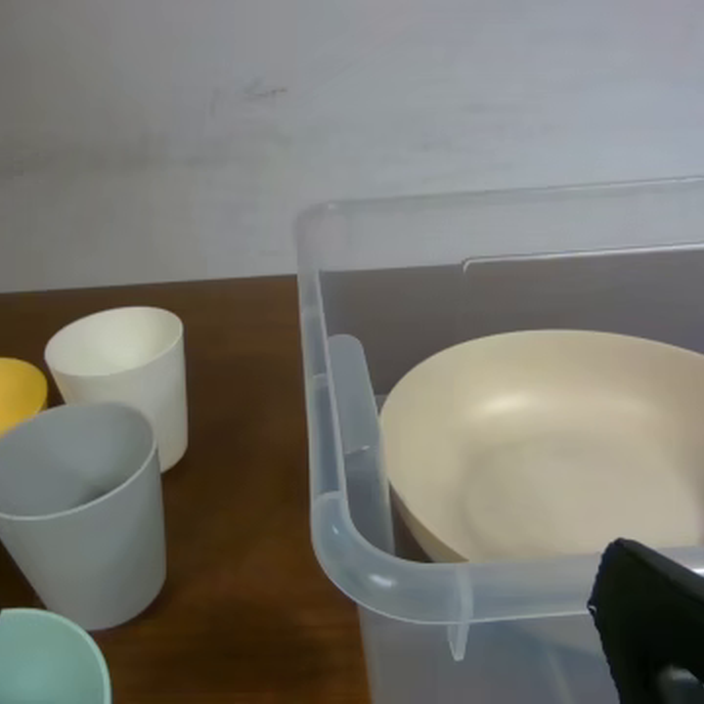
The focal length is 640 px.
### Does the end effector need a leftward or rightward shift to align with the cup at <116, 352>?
From what I can see, left.

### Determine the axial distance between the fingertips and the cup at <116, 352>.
Estimated 0.268 m.

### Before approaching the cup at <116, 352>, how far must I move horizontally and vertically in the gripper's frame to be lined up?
It's 0.109 m left and 0.094 m down in the gripper's frame.

